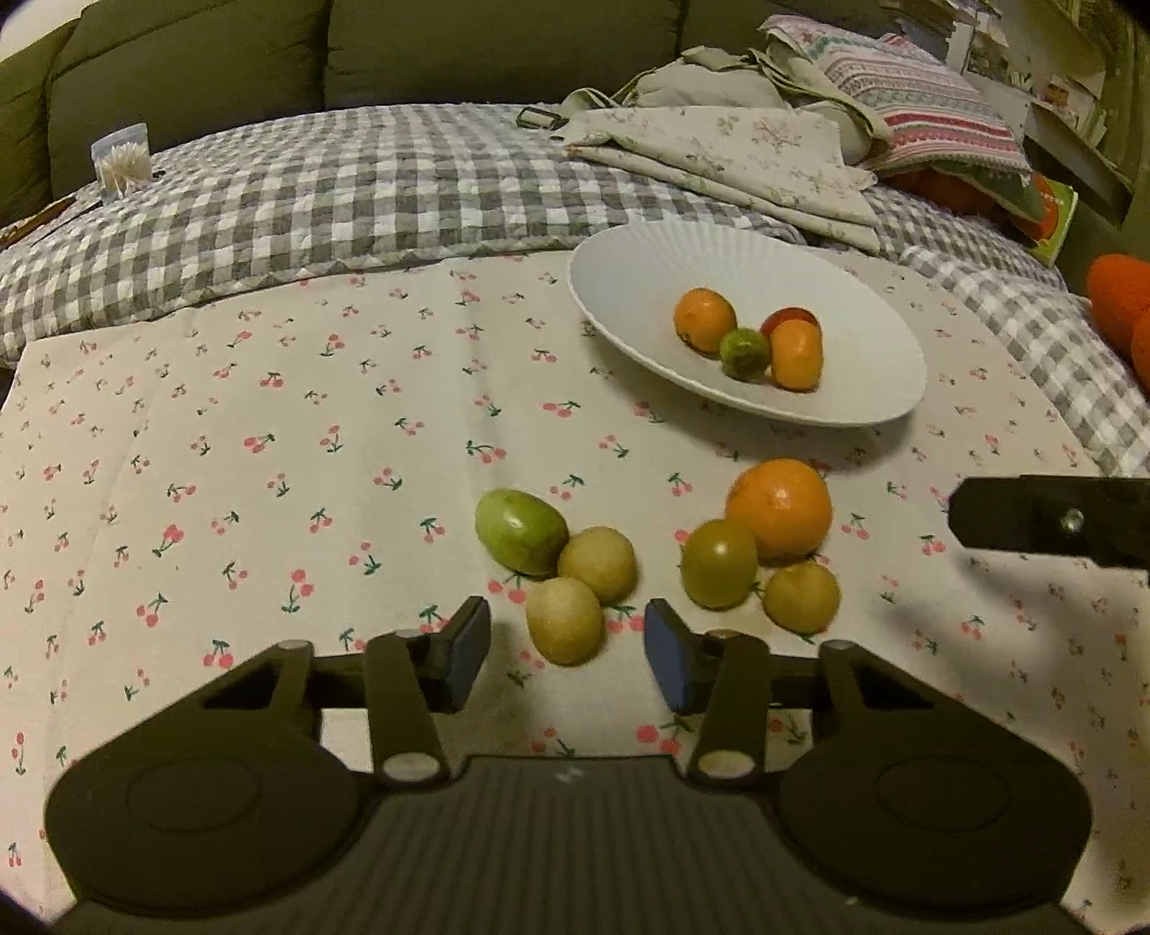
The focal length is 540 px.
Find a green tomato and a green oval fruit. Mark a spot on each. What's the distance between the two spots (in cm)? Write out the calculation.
Green tomato: at (719, 563), depth ~ 18.0 cm
Green oval fruit: at (522, 531), depth ~ 18.5 cm
Offset in the image plane ~ 7.0 cm
Depth offset = 18.5 - 18.0 = 0.5 cm
Total distance = sqrt(offset in the image plane**2 + depth offset**2) = sqrt(7.0**2 + 0.5**2) = 7.0 cm
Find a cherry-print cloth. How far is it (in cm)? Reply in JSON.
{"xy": [216, 447], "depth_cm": 22.8}
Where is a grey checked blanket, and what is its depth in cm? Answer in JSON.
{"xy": [324, 188], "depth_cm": 32.8}
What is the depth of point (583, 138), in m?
0.37
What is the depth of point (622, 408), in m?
0.26
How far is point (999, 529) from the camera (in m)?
0.11
